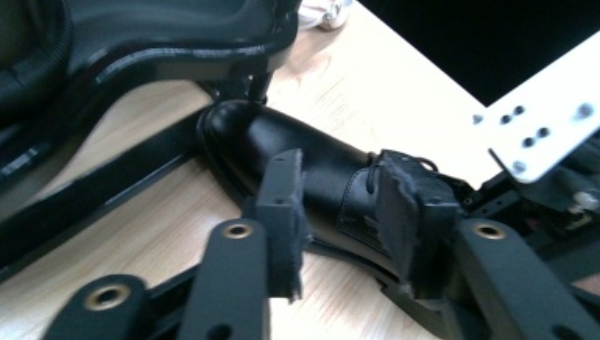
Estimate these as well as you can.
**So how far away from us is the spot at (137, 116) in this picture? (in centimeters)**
around 28 centimeters

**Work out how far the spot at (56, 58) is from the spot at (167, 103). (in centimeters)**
around 16 centimeters

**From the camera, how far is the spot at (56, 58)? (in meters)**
around 0.14 meters

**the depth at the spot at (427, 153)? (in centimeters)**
around 38 centimeters

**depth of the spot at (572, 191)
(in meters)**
around 0.14 meters

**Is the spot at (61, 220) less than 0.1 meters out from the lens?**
no

